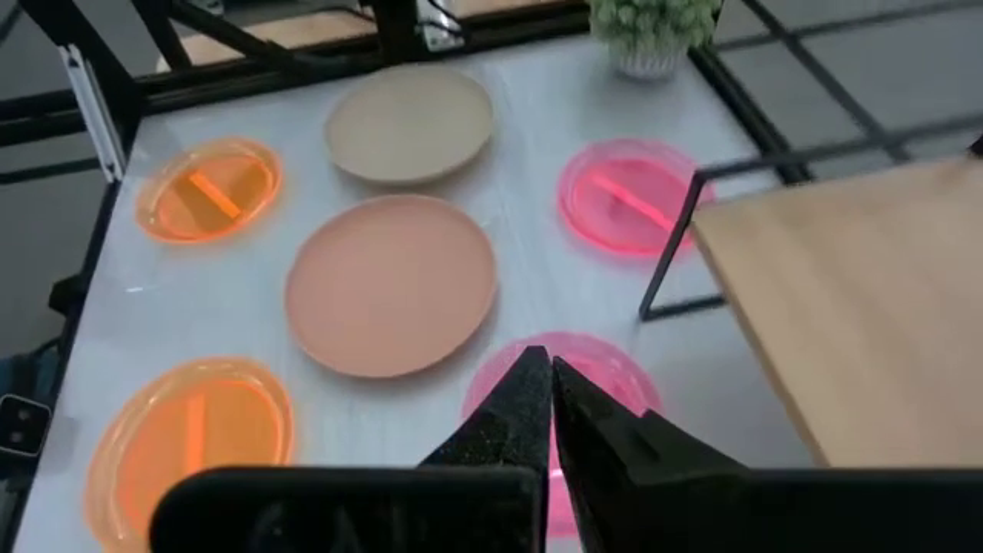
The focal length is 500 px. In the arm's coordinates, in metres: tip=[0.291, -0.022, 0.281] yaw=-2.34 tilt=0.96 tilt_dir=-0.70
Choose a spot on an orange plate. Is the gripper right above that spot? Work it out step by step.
Orange plate: at (206, 420)
Spot straight below the gripper: (548, 539)
Gap right in the image ≈ -0.276 m
Gap up in the image ≈ 0.088 m
Image right, in the arm's axes = (cos(yaw), sin(yaw)) = (cos(-2.34), sin(-2.34)) = (-0.696, -0.718)
Image up, in the arm's axes = (-sin(yaw), cos(yaw)) = (0.718, -0.696)
Move = gap right * image right + gap up * image up = -0.276 * (-0.696, -0.718) + 0.088 * (0.718, -0.696) = (0.255, 0.137) m
Target = tip + move = (0.291, -0.022) + (0.255, 0.137) = (0.546, 0.115) m
Distance to move = sqrt(0.255^2 + 0.137^2) = 0.289 m
Lined up (within 0.02 m)? 0.289 >= 0.02, so no
